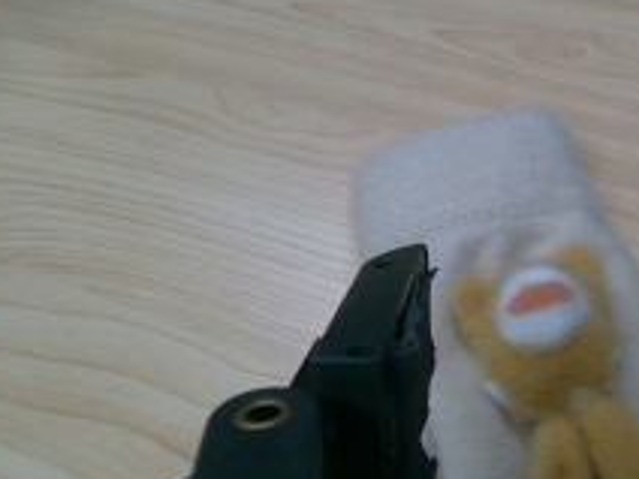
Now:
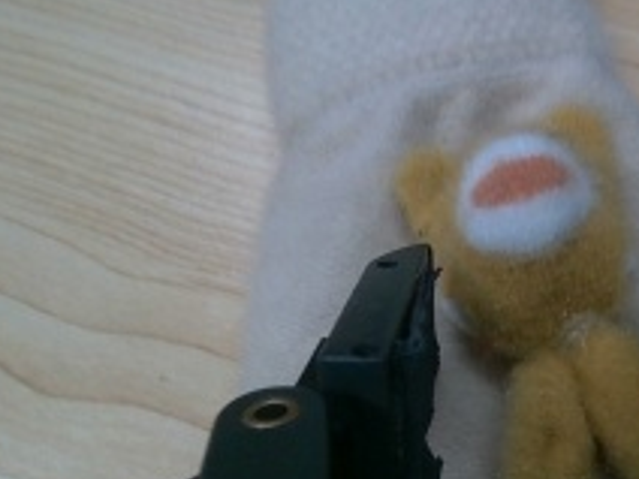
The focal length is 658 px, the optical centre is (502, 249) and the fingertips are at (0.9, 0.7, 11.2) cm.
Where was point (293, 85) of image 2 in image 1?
[374, 234]
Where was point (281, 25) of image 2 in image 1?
[365, 191]
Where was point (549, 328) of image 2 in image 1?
[559, 398]
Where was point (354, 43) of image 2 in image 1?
[418, 204]
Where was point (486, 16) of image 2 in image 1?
[512, 184]
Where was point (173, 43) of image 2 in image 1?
[278, 201]
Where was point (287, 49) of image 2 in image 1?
[370, 208]
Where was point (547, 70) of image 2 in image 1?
[555, 221]
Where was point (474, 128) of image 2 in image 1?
[505, 262]
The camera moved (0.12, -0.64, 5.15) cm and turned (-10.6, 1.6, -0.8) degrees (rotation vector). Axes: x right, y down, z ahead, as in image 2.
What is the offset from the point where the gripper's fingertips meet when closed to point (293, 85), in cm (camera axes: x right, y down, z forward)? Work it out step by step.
Match in image 1: (374, 234)
Lens distortion: small
With the camera's turn undone = (374, 234) rotated by (10.6, -1.6, 0.8) degrees = (353, 108)
Shift in x = 353 - 293 = 60 px
Pixels from centre = 353 - 502 = -149 px
Depth = (focal length * move right - pixels from centre * move ahead) / shift = (658 * 0.12 - (-149) * 5.15) / 60 = (78.96 - (-767.35)) / 60 = 846.31 / 60 = 14.1 cm
Right of the camera = (x - centre x) * depth / focal length = (293 - 502) * 14.1 / 658 = -4.5 cm
Down from the camera = (y - centre y) * depth / focal length = (85 - 249) * 14.1 / 658 = -3.5 cm
Offset = (right, down, depth) - fingertips = (-4.5, -3.5, 14.1) - (0.9, 0.7, 11.2) = (-5.4, -4.2, 2.9) cm
Is that point where the fingertips would close? no
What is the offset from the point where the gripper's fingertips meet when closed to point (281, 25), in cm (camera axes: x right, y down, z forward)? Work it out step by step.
Match in image 1: (365, 191)
Lens distortion: small
With the camera's turn undone = (365, 191) rotated by (10.6, -1.6, 0.8) degrees = (342, 62)
Shift in x = 342 - 281 = 61 px
Pixels from centre = 342 - 502 = -160 px
Depth = (focal length * move right - pixels from centre * move ahead) / shift = (658 * 0.12 - (-160) * 5.15) / 61 = (78.96 - (-824)) / 61 = 902.96 / 61 = 14.8 cm
Right of the camera = (x - centre x) * depth / focal length = (281 - 502) * 14.8 / 658 = -5.0 cm
Down from the camera = (y - centre y) * depth / focal length = (25 - 249) * 14.8 / 658 = -5.0 cm
Offset = (right, down, depth) - fingertips = (-5.0, -5.0, 14.8) - (0.9, 0.7, 11.2) = (-5.9, -5.7, 3.6) cm
Is that point where the fingertips would close? no
